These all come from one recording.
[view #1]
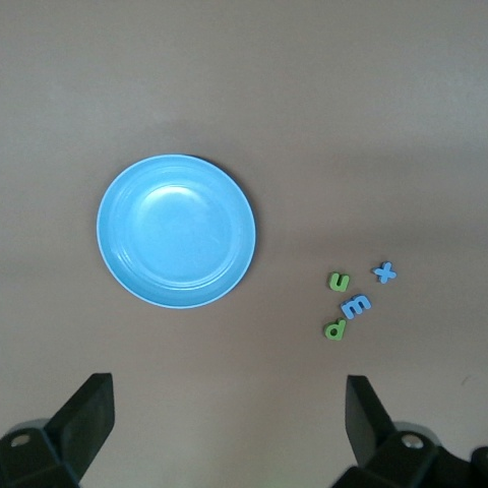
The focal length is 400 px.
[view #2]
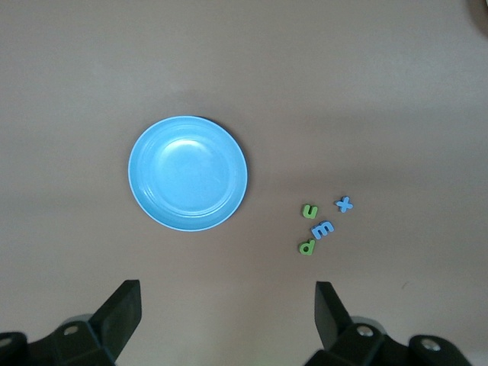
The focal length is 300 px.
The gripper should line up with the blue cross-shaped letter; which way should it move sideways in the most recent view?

Right.

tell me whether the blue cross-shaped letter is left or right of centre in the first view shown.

Right.

